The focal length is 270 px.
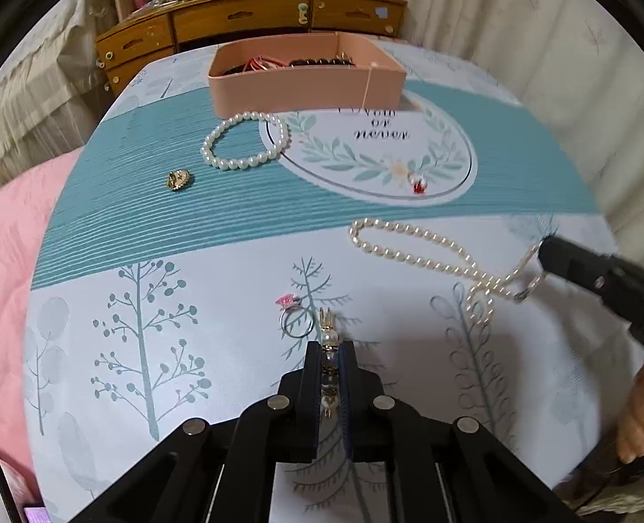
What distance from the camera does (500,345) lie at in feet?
0.45

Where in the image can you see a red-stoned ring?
(417, 184)

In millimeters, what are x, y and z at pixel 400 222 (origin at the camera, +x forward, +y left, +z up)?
(170, -51, 26)

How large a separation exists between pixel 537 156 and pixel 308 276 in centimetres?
33.4

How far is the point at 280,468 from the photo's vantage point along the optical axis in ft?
0.33

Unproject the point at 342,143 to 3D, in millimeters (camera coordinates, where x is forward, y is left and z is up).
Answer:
(203, -17, 95)

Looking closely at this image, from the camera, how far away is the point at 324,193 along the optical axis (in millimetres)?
176

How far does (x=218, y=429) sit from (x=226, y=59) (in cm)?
33.5

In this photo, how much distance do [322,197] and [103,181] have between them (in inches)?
7.93

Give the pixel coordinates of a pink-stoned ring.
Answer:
(296, 320)

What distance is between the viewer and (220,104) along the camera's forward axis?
200 mm

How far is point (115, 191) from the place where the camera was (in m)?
0.17

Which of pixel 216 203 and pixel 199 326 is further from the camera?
pixel 216 203

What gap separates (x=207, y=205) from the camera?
0.17 metres

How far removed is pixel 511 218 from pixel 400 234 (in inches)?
4.40

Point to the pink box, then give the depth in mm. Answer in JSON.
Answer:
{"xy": [304, 91], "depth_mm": 206}

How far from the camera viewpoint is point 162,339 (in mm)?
125

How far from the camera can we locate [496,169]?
0.703 feet

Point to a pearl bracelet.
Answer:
(245, 142)

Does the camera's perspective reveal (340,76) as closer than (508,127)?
Yes

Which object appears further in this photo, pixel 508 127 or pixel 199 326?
pixel 508 127
